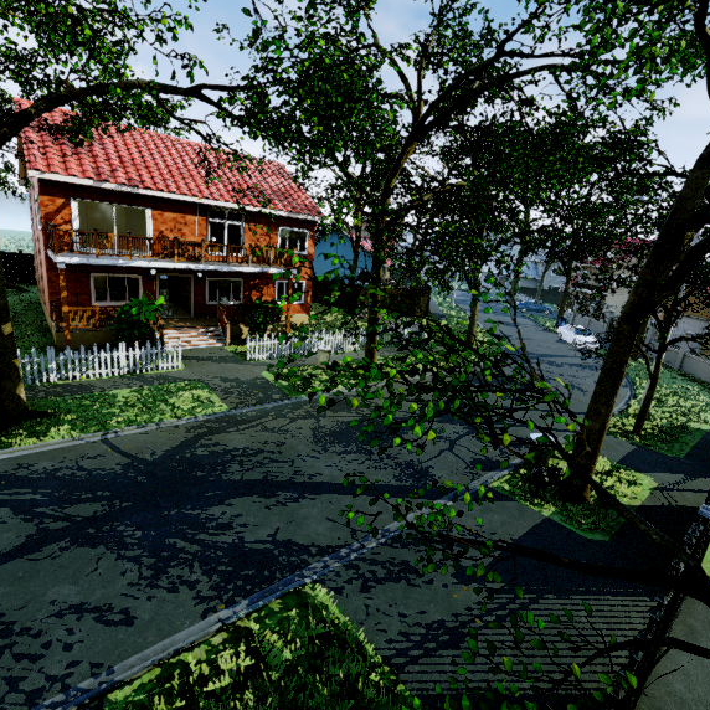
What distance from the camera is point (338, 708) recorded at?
4.85 m

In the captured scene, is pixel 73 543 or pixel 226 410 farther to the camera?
pixel 226 410

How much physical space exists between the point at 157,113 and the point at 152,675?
13.9 m

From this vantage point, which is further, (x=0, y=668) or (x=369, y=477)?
(x=369, y=477)

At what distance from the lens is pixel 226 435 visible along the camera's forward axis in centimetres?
1143

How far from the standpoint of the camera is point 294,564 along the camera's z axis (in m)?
7.19

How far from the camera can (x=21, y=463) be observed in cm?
927

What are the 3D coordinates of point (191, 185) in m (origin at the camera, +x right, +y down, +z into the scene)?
(-7.82, -8.15, 19.30)

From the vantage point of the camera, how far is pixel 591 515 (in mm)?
9178

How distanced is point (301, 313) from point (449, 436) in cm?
1489

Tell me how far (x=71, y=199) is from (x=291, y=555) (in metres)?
17.2

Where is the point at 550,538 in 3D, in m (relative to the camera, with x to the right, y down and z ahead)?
(4.15, 3.88, 8.31)

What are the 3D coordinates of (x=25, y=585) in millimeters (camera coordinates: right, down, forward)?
(-5063, 3542, 6303)

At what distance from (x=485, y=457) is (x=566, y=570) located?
4354 mm

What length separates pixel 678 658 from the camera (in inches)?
231

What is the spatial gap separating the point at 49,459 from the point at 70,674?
5.81 m

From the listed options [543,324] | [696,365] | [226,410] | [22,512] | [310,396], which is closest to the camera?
[310,396]

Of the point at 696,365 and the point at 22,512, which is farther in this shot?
the point at 696,365

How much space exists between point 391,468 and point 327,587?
4.18 m

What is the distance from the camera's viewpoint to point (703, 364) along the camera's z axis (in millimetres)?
23626

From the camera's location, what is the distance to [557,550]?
7.95m

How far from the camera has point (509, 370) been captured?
2126cm

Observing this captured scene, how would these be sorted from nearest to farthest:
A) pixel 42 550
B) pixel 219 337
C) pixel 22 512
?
pixel 42 550, pixel 22 512, pixel 219 337
